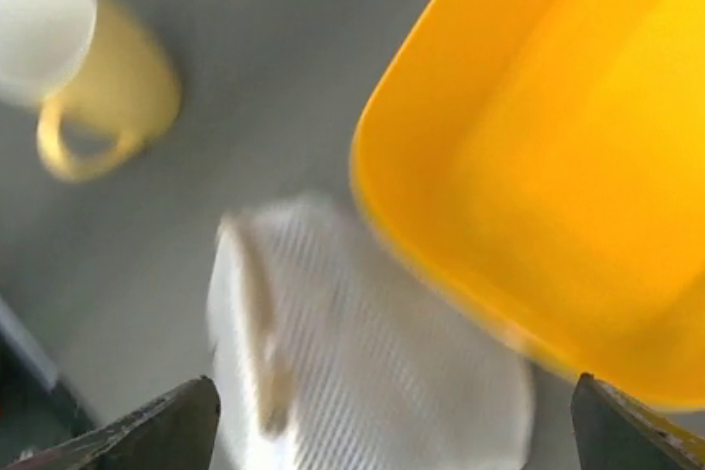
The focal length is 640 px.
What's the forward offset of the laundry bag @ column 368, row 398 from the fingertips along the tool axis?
70 millimetres
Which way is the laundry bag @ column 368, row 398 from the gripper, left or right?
Left
